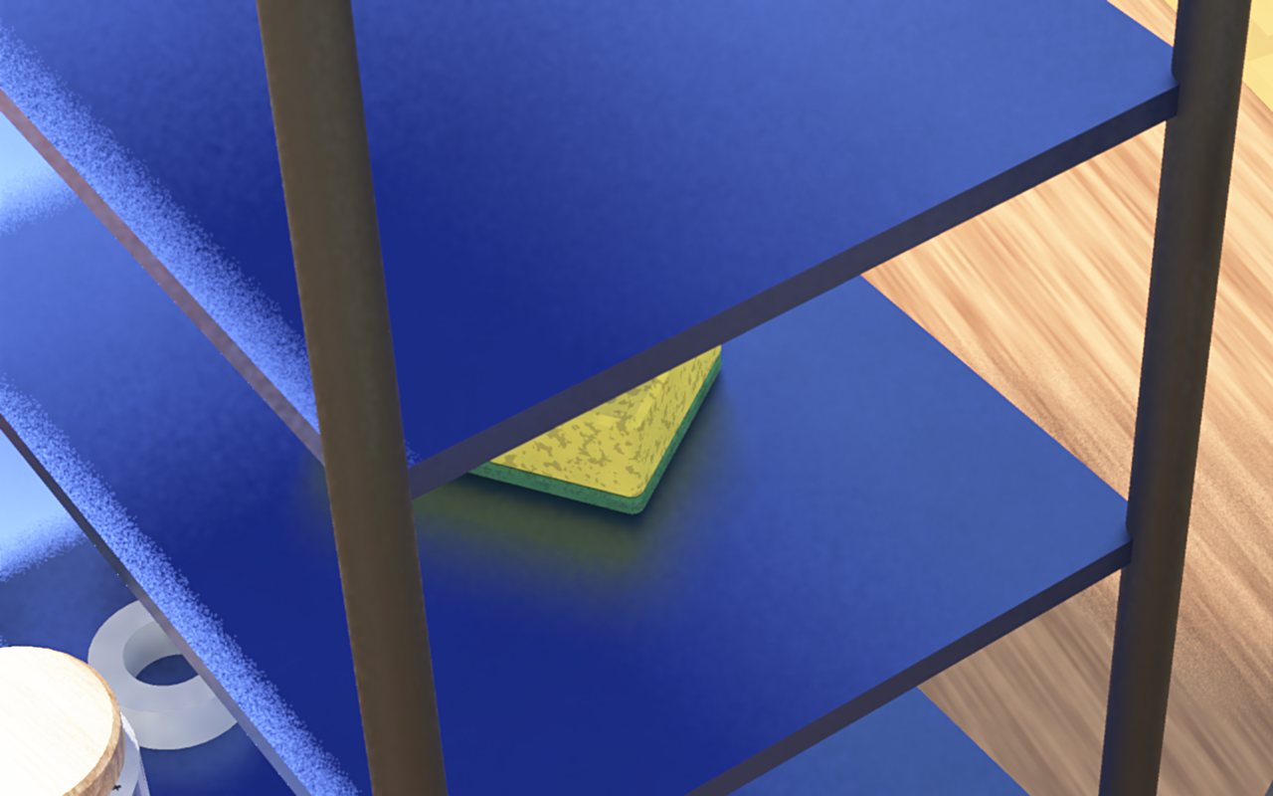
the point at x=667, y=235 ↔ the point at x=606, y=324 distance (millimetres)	35
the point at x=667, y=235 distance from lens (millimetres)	745
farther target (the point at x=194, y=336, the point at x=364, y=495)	point at x=194, y=336
